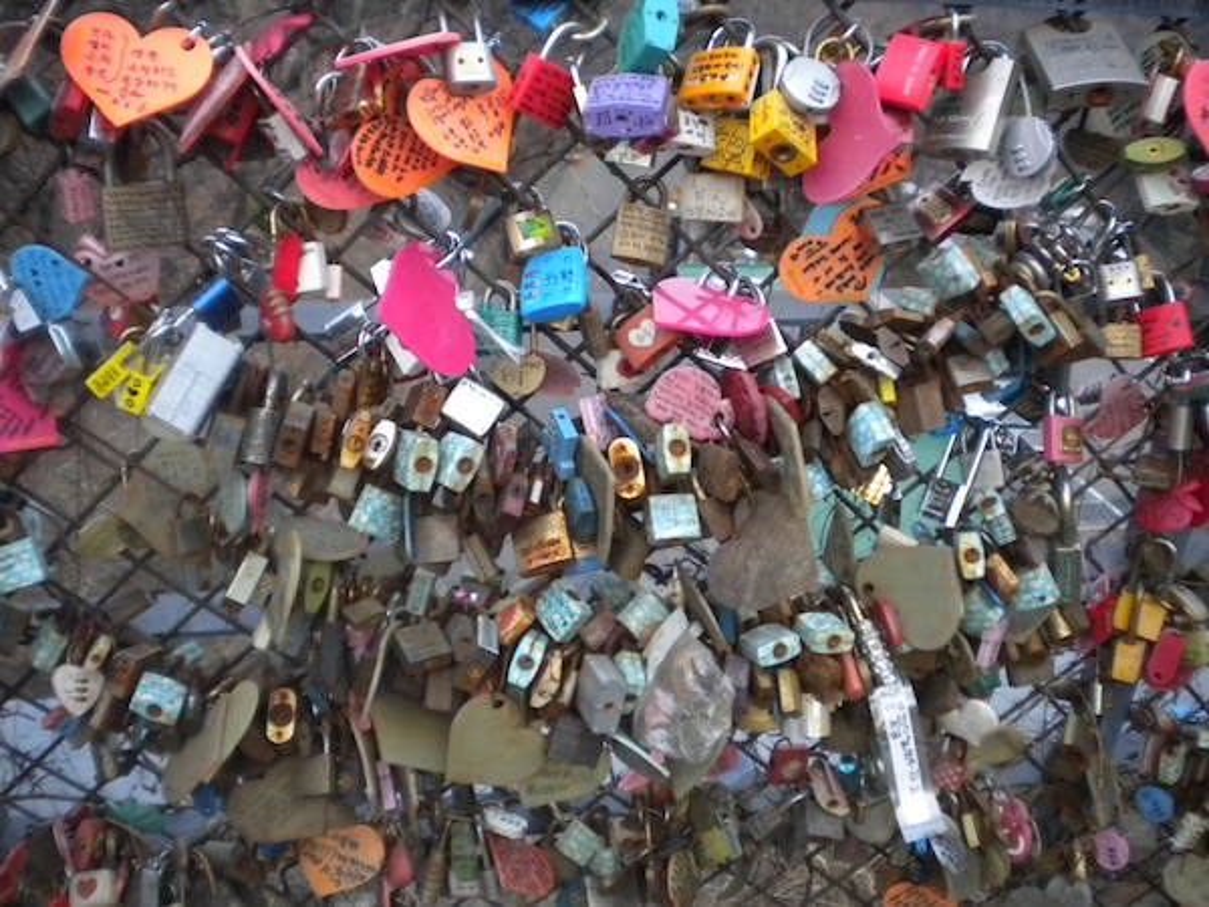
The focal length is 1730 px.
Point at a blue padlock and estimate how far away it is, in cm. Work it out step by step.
Location: (557, 281)
Edges: (534, 323), (577, 228)
Span in the image = sqrt((577 - 534)**2 + (323 - 228)**2) = 104 px
Actual span ~ 6.0 cm
Depth = focal length * actual span / span in the image = 1730 * 6.0 / 104 = 99.8 cm
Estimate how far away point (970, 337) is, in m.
1.072
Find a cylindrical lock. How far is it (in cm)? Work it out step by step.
Location: (264, 424)
Edges: (250, 464), (279, 371)
Span in the image = sqrt((279 - 250)**2 + (464 - 371)**2) = 97 px
Actual span ~ 5.6 cm
Depth = focal length * actual span / span in the image = 1730 * 5.6 / 97 = 99.9 cm
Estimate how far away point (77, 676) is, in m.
1.068
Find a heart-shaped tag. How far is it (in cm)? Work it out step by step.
Location: (133, 65)
Edges: (59, 51), (208, 79)
Span in the image = sqrt((208 - 59)**2 + (79 - 51)**2) = 152 px
Actual span ~ 8.2 cm
Depth = focal length * actual span / span in the image = 1730 * 8.2 / 152 = 93.3 cm
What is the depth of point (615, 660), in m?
1.075
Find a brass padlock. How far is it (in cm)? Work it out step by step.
Location: (146, 206)
Edges: (138, 248), (160, 125)
Span in the image = sqrt((160 - 138)**2 + (248 - 125)**2) = 125 px
Actual span ~ 7.0 cm
Depth = focal length * actual span / span in the image = 1730 * 7.0 / 125 = 96.9 cm
